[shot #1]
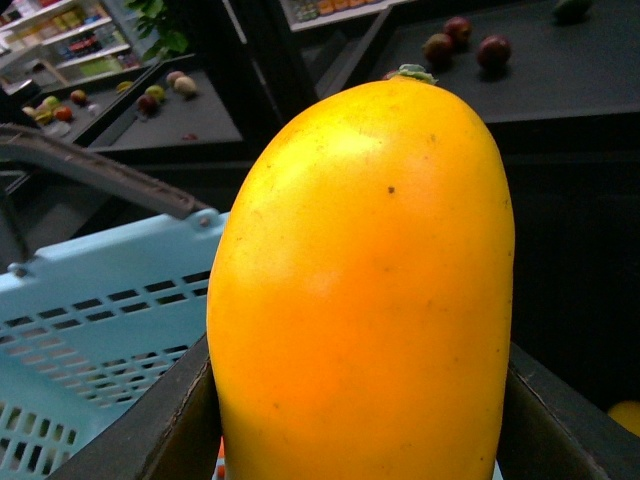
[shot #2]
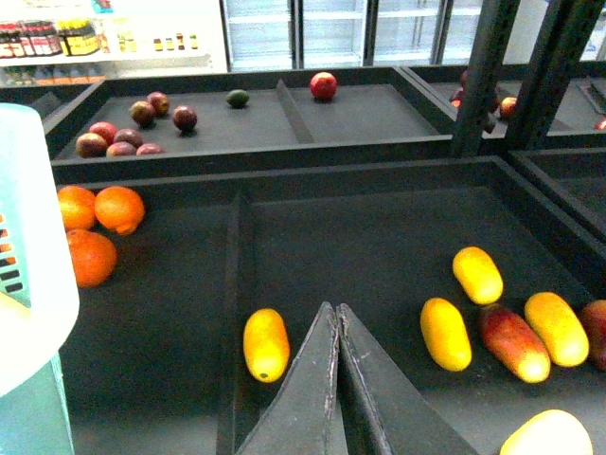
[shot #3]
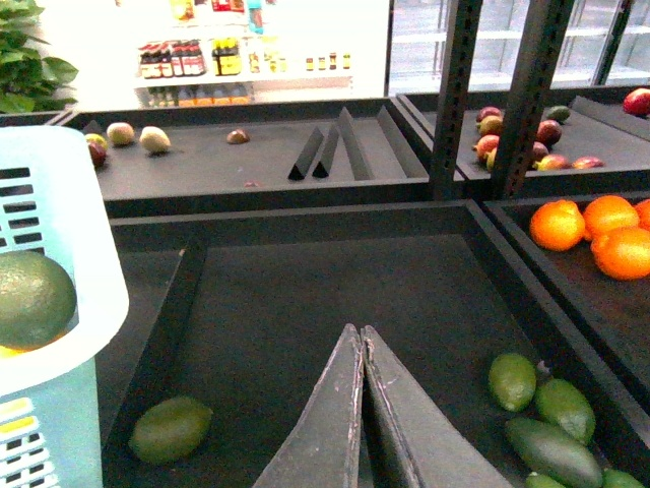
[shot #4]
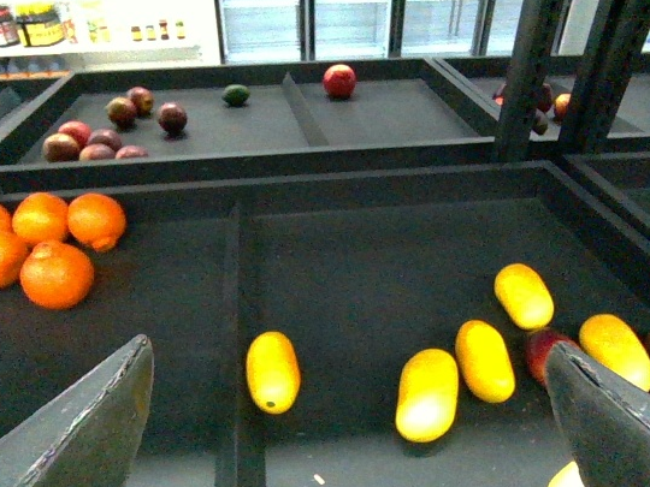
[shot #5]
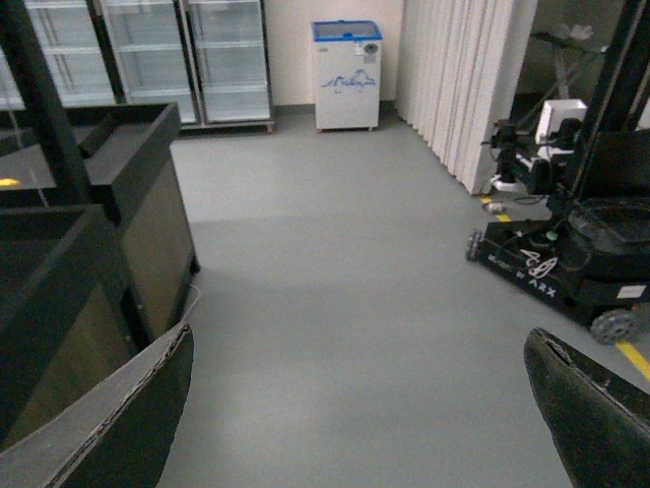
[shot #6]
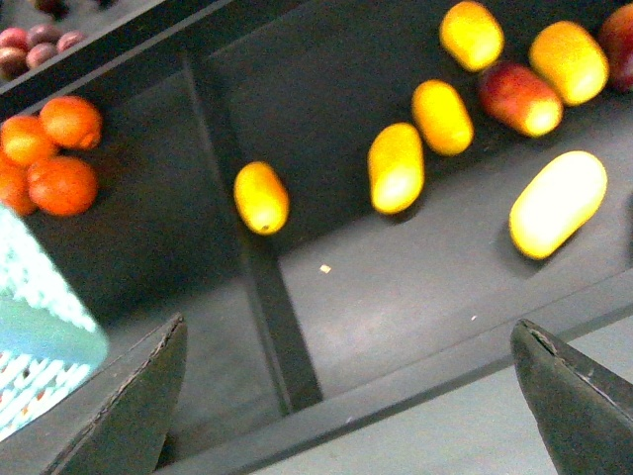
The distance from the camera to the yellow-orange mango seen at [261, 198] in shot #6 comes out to 51.3 cm.
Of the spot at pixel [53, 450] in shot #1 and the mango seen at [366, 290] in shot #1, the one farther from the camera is the spot at pixel [53, 450] in shot #1.
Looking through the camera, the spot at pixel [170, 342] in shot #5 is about 8.7 cm away.
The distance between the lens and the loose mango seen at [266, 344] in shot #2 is 51.1 cm.
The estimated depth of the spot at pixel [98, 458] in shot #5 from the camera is 6.5 cm.
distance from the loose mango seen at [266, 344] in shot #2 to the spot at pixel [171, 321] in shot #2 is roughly 18.2 cm
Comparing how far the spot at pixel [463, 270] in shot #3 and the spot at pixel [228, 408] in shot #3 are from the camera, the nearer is the spot at pixel [228, 408] in shot #3.
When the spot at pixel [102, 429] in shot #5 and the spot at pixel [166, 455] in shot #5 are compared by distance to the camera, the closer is the spot at pixel [102, 429] in shot #5.
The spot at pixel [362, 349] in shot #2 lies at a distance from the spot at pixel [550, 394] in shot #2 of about 54.0 cm.
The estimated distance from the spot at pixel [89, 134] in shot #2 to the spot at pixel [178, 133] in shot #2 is 25.9 cm.
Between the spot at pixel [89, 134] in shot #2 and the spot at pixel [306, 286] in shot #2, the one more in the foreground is the spot at pixel [306, 286] in shot #2.
